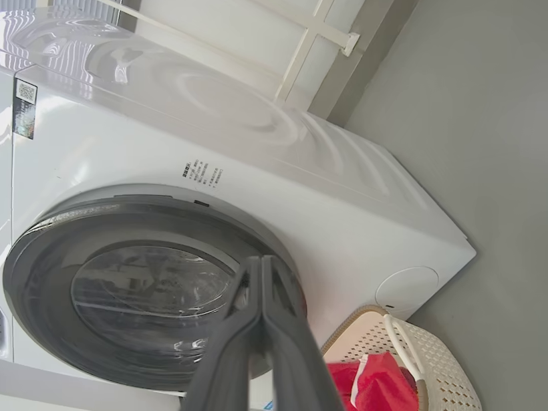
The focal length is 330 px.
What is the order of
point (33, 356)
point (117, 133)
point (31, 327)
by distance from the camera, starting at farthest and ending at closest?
point (33, 356) > point (31, 327) > point (117, 133)

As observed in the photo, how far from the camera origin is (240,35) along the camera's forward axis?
3.611 feet

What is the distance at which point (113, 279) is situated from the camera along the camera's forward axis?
510mm

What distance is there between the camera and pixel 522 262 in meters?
0.48

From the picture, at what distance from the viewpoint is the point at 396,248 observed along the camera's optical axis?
1.625ft

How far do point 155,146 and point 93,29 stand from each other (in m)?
0.36

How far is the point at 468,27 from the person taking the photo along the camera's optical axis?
76.3 cm

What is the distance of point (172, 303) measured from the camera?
58.6 centimetres

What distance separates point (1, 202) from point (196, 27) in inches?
35.00

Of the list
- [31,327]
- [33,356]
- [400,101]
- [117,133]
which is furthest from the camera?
[400,101]

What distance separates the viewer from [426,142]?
0.78 m

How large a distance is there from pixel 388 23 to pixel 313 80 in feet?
0.94

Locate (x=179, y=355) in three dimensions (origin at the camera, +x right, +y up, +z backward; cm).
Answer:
(-18.3, -29.0, -61.8)

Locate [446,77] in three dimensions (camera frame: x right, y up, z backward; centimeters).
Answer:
(39.1, 29.2, -78.2)

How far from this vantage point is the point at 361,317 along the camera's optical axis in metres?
0.55

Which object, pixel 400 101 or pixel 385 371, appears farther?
pixel 400 101

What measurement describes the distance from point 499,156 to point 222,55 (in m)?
0.89

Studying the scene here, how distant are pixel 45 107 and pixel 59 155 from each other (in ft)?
0.19

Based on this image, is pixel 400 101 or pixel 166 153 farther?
pixel 400 101

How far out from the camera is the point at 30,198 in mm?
409

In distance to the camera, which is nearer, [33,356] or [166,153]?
[166,153]

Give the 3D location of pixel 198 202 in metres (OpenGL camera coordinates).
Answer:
(-0.094, 0.004, -0.402)

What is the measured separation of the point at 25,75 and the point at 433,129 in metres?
0.76
